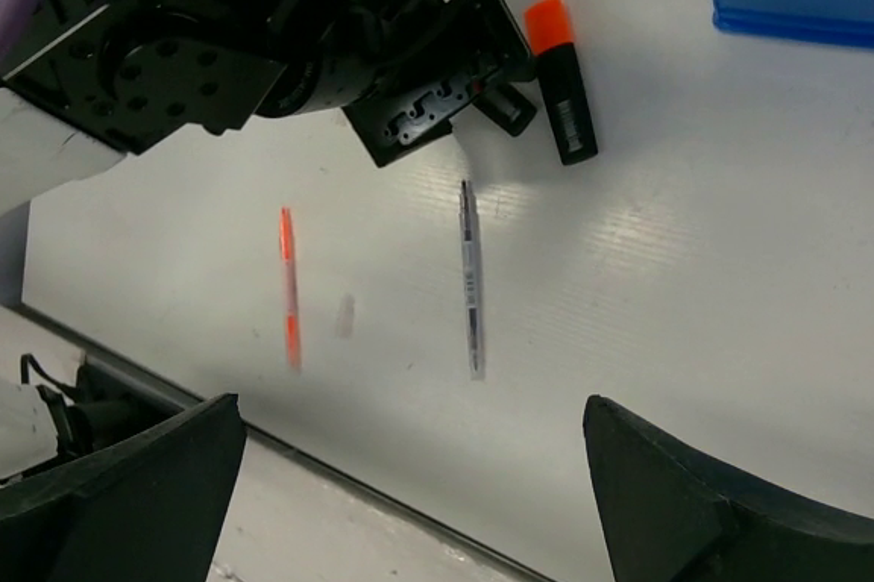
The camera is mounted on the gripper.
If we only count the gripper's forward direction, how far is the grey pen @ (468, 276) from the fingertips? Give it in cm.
22.7 centimeters
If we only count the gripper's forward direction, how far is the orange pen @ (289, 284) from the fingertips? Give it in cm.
28.3 centimeters
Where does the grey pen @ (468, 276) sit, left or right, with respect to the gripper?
right
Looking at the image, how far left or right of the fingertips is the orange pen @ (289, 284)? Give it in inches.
4.8 inches left
